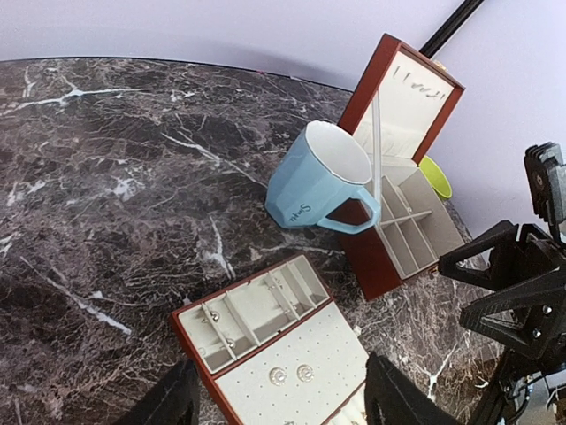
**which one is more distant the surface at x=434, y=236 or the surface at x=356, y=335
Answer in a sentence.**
Comparing the surface at x=356, y=335 and the surface at x=434, y=236, the more distant object is the surface at x=434, y=236.

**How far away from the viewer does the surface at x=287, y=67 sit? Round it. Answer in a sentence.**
The camera sees the surface at x=287, y=67 at a depth of 0.59 metres.

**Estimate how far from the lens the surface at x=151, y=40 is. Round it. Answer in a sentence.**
The range from the camera to the surface at x=151, y=40 is 0.40 metres.

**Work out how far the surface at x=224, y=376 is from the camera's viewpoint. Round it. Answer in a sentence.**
The camera sees the surface at x=224, y=376 at a depth of 0.21 metres.

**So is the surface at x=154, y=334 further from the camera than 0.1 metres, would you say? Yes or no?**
Yes.

